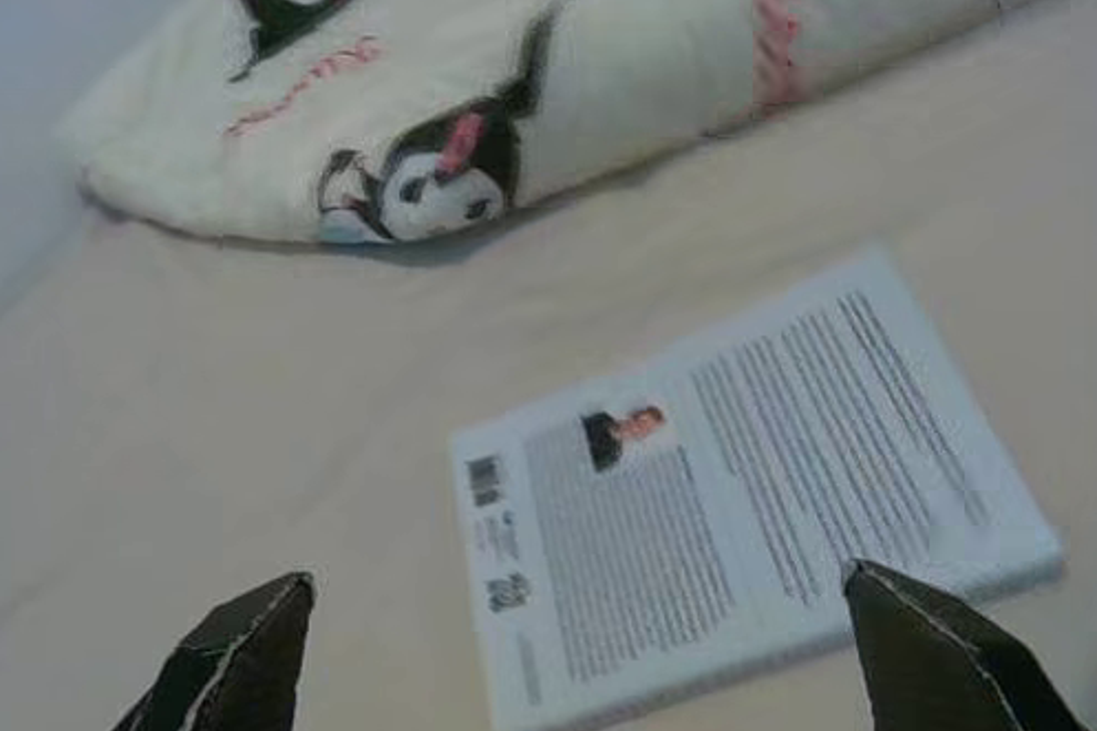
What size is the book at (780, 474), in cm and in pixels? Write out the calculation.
Real size ≈ 20.1 cm
Edges: (470, 576), (979, 409)
Apparent size = √((979 - 470)² + (576 - 409)²) = 536 px
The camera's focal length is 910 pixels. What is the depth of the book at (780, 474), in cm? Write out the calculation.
Depth = focal length × real size / apparent size = 910 × 20.1 / 536 = 34.1 cm
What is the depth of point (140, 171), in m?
0.773
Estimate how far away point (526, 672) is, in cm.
33.9
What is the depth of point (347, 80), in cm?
69.7
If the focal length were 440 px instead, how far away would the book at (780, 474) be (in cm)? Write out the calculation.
Depth = focal length × real size / apparent size = 440 × 20.1 / 536 = 16.5 cm
